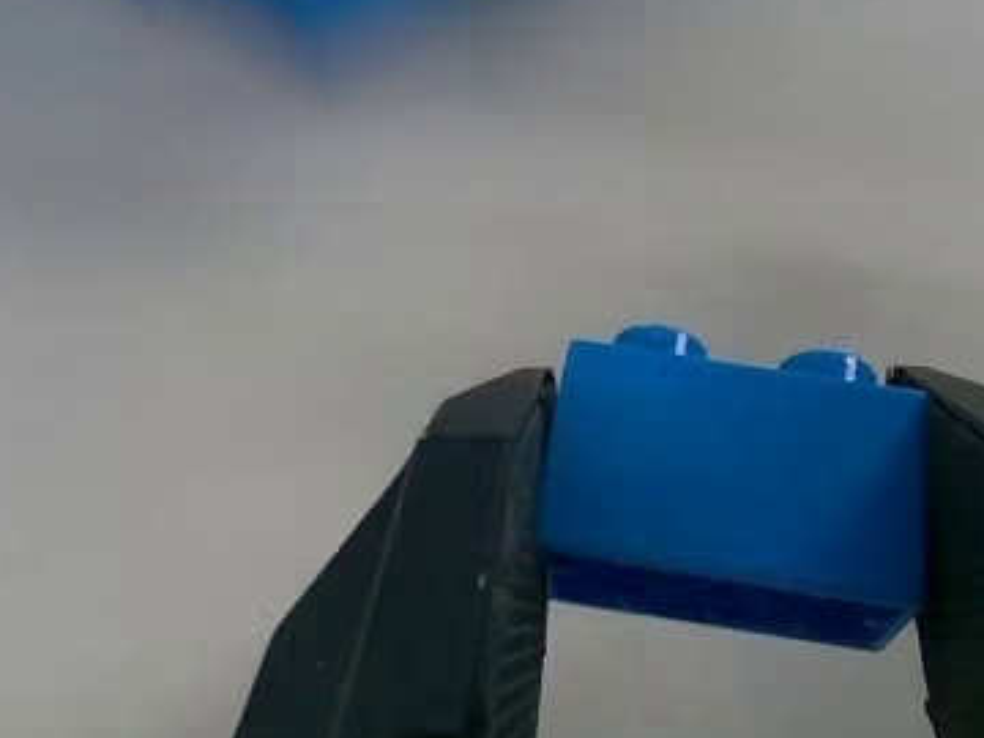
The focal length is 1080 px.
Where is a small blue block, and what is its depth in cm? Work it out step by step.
Pixel: (733, 487)
Edges: (548, 458), (924, 511)
Size in pixels = sqrt((924 - 548)^2 + (511 - 458)^2) = 380 px
True size ≈ 3.1 cm
Depth = focal length * true size / size in pixels = 1080 * 3.1 / 380 = 8.8 cm
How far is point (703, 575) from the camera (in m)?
0.085
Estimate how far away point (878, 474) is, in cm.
8.9
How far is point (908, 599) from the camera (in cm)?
8.5
